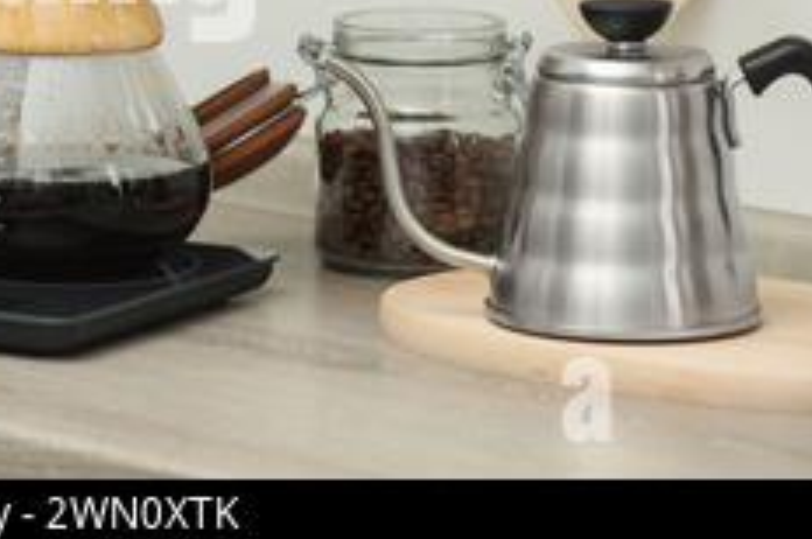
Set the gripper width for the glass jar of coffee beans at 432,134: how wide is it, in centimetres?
8.9 cm
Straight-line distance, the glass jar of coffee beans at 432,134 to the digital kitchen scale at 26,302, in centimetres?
22.1 cm
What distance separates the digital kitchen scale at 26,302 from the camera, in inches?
76.3 in
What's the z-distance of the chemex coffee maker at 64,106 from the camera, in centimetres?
197.3 cm
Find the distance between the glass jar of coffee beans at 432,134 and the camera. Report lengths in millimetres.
2045 mm
